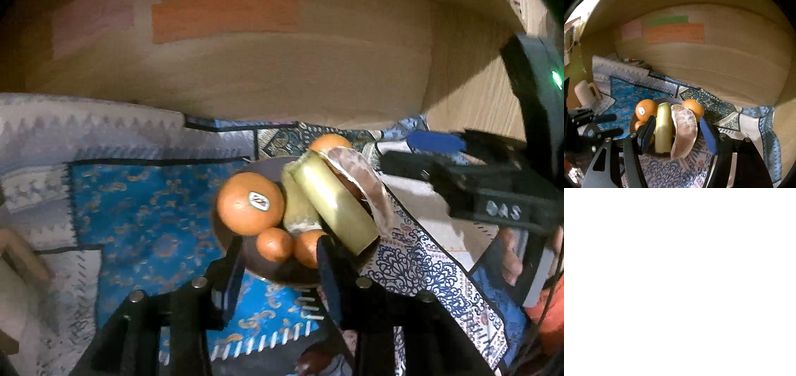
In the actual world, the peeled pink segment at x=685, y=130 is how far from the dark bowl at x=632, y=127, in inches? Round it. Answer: The distance is about 6 inches.
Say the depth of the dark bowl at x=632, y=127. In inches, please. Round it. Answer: I'd say 8 inches.
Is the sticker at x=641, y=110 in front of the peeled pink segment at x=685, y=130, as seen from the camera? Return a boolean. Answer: False
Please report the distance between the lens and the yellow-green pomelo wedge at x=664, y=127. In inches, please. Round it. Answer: About 7 inches.
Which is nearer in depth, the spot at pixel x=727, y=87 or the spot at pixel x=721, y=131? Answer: The closer one is the spot at pixel x=721, y=131.
